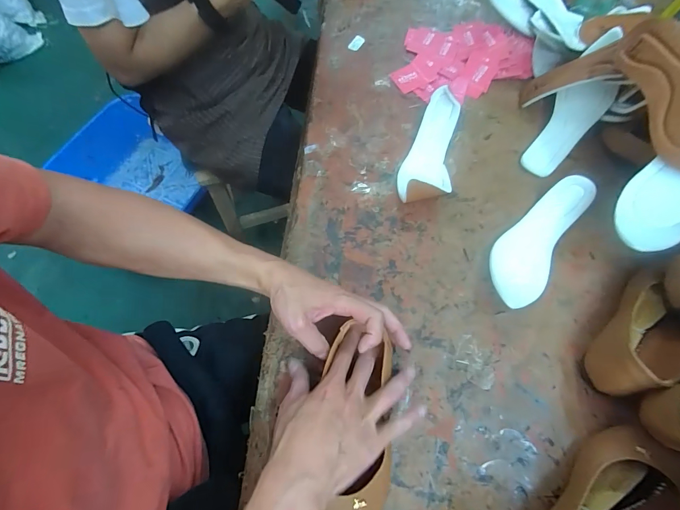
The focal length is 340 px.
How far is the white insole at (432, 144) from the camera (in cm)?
52.3
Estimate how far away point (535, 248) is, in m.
0.461
